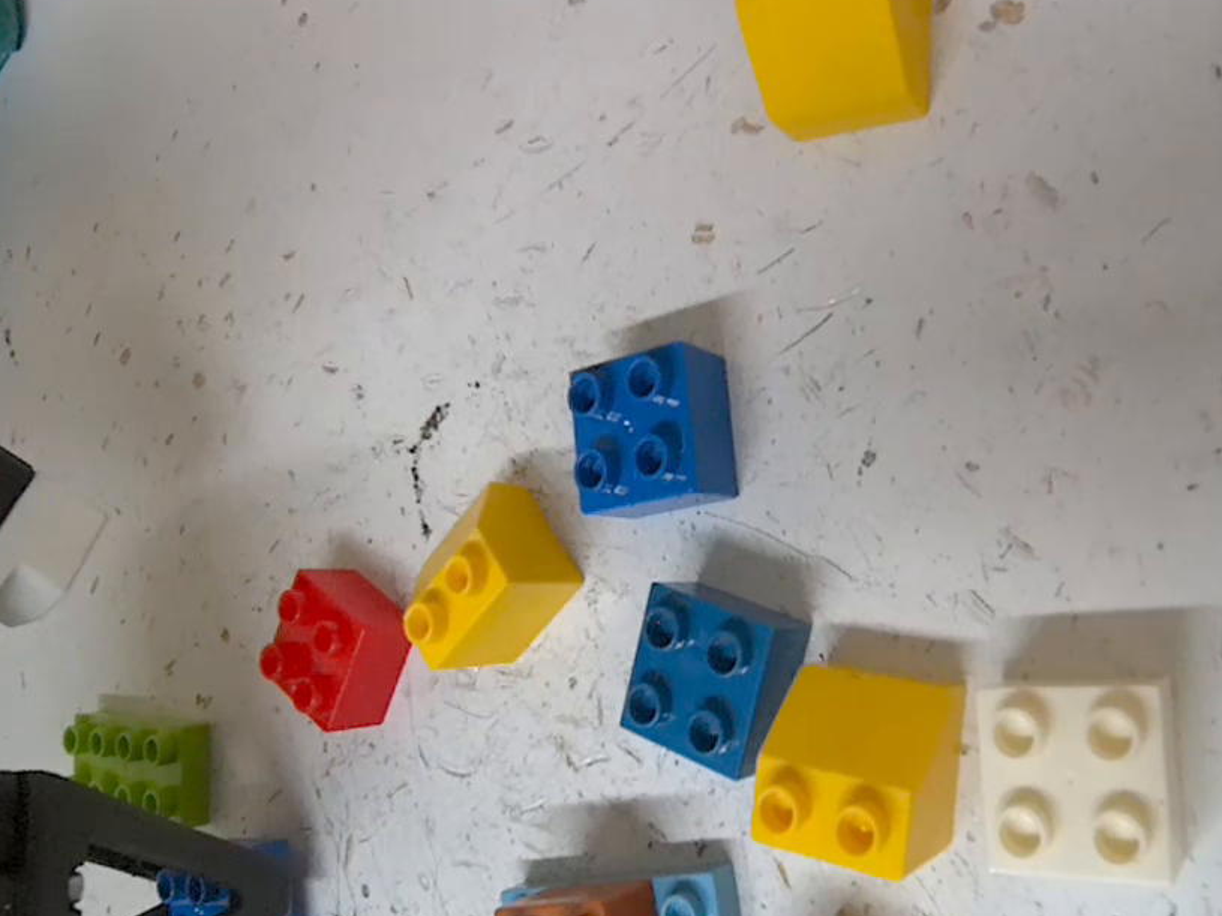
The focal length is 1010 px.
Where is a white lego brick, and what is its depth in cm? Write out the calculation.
Location: (1068, 742)
Edge pixels: (979, 785), (1175, 782)
Size in pixels = √((1175 − 979)² + (785 − 782)²) = 196 px
True size ≈ 3.2 cm
Depth = focal length × true size ÷ size in pixels = 1010 × 3.2 ÷ 196 = 16.5 cm
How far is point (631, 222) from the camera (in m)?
0.253
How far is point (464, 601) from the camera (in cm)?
23.7
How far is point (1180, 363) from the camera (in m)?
0.190
